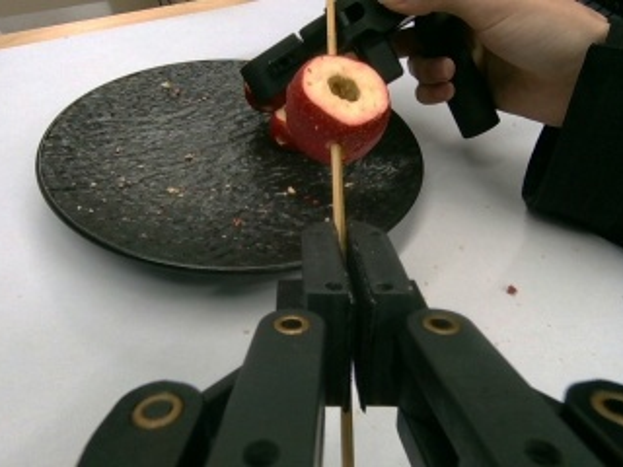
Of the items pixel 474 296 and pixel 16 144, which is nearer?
pixel 474 296

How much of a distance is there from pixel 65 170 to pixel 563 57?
9.97 inches

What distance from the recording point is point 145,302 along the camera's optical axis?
0.180m

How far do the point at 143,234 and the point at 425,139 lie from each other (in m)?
0.211

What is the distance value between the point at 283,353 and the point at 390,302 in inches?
0.89

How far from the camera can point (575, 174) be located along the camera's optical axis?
0.230 metres

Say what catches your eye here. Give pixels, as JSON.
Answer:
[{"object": "skewer", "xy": [337, 185]}]

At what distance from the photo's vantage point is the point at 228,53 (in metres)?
0.378

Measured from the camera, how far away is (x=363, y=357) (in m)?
0.082

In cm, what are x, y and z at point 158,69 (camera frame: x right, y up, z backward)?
(-10.7, 11.5, -29.1)

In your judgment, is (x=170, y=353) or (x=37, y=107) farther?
(x=37, y=107)

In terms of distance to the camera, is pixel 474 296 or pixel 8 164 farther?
pixel 8 164

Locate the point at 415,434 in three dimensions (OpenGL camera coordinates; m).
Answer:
(0.018, -0.034, -0.072)

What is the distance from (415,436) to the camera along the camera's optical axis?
0.237 ft

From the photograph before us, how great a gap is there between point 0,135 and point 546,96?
0.324 metres

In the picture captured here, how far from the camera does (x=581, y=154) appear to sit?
0.224m

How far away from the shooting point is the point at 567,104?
22.8 centimetres

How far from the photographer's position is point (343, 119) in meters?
0.119
